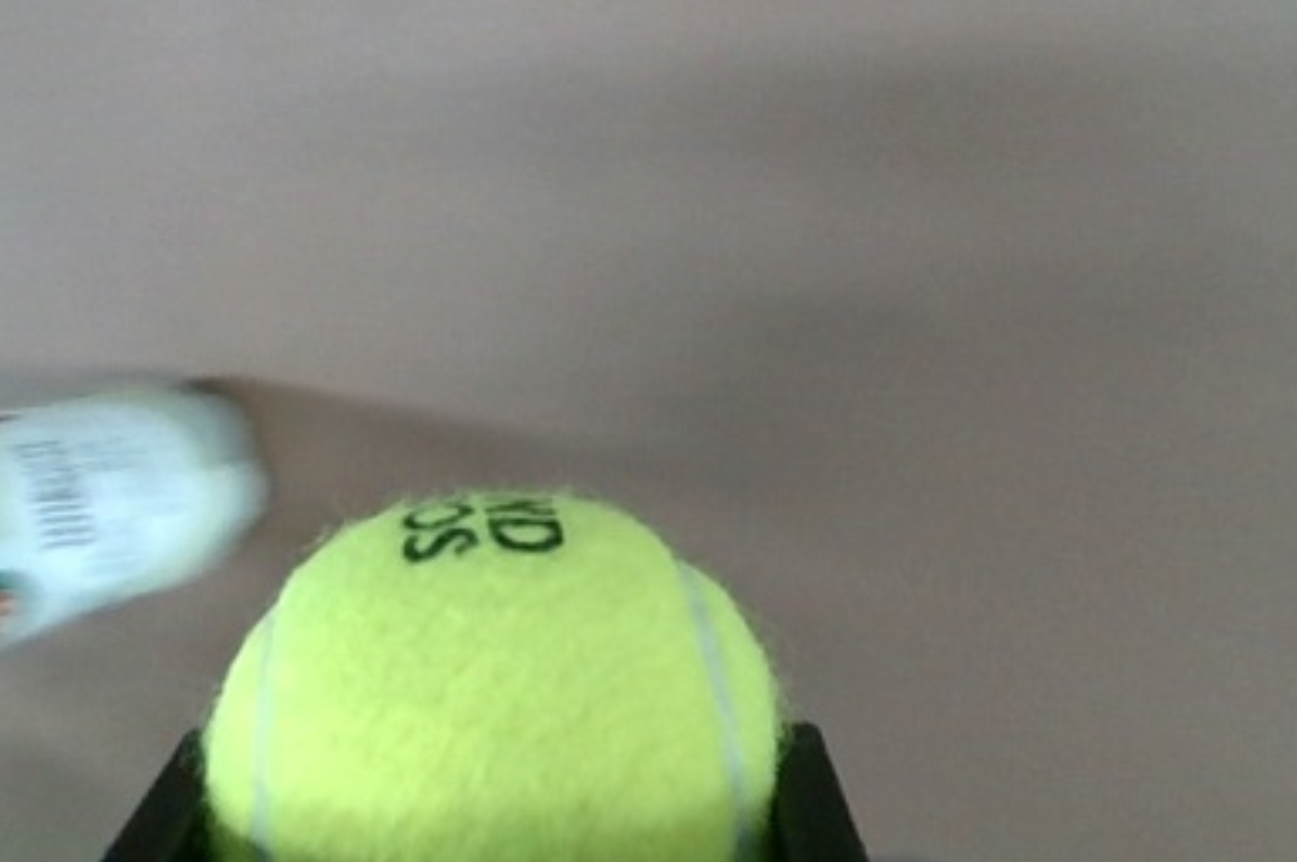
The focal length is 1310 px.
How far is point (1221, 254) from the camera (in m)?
0.31
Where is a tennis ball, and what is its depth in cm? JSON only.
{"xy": [493, 728], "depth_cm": 12.8}
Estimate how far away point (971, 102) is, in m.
0.34
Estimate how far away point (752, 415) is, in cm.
38.0
